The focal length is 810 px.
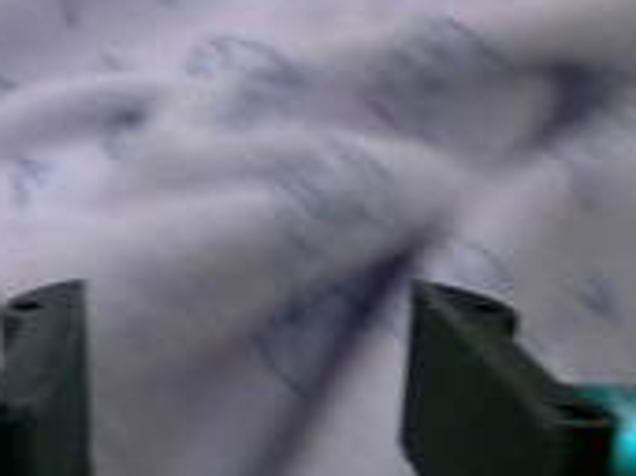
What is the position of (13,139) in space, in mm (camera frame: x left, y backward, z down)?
(80, -204, -26)

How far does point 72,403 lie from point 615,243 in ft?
0.481

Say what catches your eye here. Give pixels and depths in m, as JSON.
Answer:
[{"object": "cloth", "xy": [128, 87], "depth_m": 0.219}]

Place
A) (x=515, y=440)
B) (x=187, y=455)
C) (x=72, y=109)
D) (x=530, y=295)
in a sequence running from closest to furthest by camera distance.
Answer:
(x=515, y=440) < (x=187, y=455) < (x=530, y=295) < (x=72, y=109)

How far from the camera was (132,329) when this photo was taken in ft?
0.564

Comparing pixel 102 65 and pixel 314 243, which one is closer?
pixel 314 243

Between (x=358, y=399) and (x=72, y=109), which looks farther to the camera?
(x=72, y=109)

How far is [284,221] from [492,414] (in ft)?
0.322

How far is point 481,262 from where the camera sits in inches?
7.37

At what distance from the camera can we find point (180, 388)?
0.174 meters

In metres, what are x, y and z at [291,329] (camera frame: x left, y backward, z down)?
(0.006, -0.184, 0.021)

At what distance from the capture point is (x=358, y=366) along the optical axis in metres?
0.176

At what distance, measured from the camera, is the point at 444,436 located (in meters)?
0.101

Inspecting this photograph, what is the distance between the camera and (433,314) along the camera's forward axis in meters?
0.111

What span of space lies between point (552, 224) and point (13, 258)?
0.124 meters

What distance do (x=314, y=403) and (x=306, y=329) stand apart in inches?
0.68

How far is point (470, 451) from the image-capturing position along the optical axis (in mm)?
94

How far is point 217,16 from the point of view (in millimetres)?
236
